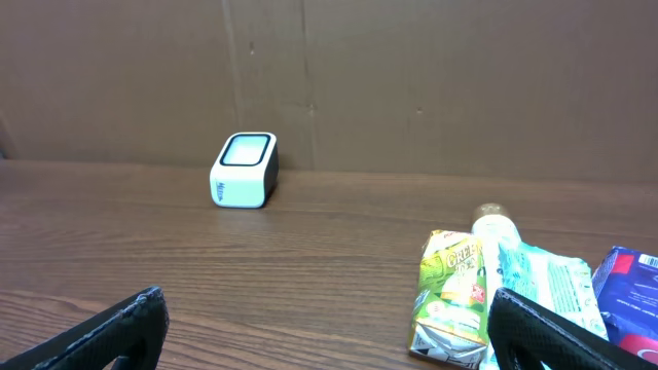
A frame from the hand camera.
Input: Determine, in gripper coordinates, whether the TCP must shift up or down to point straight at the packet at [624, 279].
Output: You'd move down.
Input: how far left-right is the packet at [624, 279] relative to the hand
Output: 9.8 inches to the right.
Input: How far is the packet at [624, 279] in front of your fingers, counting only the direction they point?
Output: Estimated 5.9 inches.
